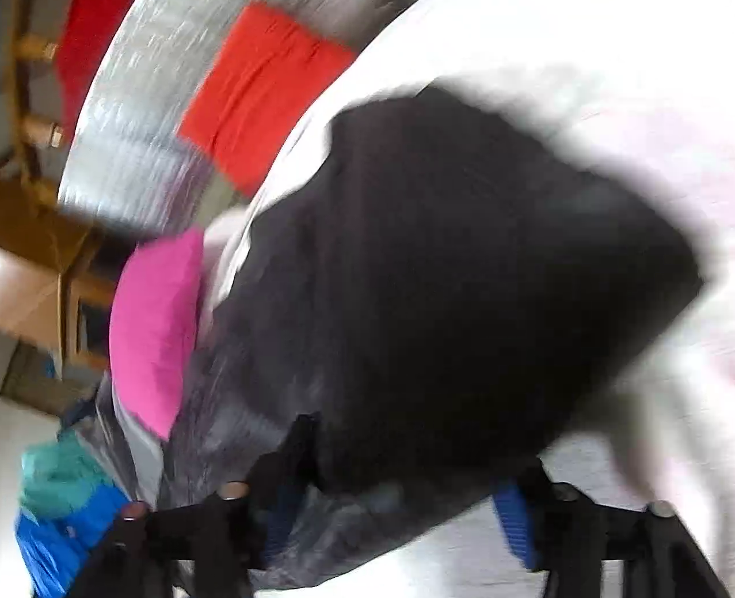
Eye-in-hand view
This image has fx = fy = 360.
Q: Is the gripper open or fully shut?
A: Open
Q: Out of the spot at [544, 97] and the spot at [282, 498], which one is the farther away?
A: The spot at [544, 97].
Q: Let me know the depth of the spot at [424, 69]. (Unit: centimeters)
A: 29.0 cm.
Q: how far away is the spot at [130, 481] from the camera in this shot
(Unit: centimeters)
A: 65.8 cm.
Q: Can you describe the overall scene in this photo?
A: A gripper with two dark fingers is in front of a large piece of dark fabric, over a pale surface. Brightly coloured soft items and a shiny silver item lie beyond it, with wooden furniture in the background. The view is tilted and partly blurred.
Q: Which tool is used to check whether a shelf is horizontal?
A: A spirit level
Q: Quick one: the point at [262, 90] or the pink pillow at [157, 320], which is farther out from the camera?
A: The point at [262, 90].
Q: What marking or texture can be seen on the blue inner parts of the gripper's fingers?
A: The blue parts have fine ridges or lines across them.
